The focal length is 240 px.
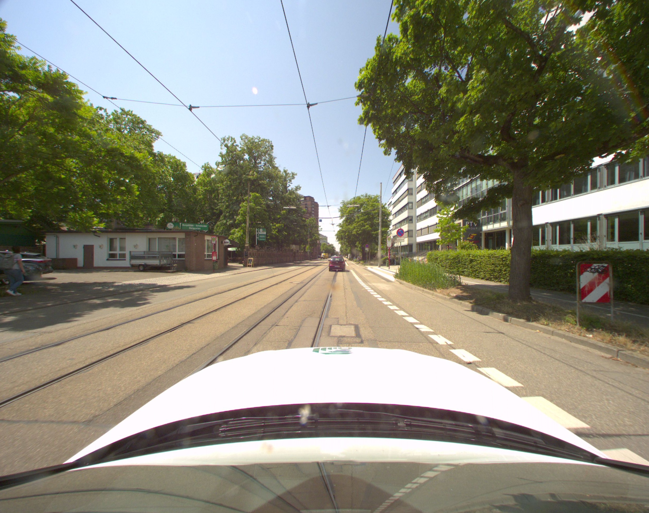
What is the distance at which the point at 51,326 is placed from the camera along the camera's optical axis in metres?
5.13

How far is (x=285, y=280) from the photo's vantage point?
15014 mm

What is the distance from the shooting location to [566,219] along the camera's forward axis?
701 inches

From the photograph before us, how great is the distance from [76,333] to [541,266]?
48.9 ft

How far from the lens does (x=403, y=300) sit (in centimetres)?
837

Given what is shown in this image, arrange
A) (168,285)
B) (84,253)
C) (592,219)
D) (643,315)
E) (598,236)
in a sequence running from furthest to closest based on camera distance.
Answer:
(84,253), (592,219), (598,236), (168,285), (643,315)

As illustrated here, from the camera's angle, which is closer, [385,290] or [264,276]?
[385,290]

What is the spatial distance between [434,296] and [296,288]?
6.00 metres

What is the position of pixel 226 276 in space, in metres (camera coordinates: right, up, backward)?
(-7.55, -1.57, -17.92)

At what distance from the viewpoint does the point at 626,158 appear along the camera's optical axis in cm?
479

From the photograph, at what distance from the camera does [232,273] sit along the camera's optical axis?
20629 mm

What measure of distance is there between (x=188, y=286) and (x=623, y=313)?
15.6m

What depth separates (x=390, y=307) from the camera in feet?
23.9

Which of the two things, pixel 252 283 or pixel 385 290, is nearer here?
pixel 385 290

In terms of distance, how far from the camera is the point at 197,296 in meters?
9.04

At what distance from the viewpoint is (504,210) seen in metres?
24.5

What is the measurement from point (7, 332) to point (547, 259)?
16260mm

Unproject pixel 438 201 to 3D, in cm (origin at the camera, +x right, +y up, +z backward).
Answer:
(564, 270, -1248)

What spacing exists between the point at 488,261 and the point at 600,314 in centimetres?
860

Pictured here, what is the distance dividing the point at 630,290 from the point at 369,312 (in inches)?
307

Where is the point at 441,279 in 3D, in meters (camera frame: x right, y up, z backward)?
(5.05, -1.07, -10.93)

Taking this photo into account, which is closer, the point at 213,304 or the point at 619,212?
the point at 213,304

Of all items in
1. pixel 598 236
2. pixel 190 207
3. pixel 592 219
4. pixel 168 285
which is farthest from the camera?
pixel 190 207
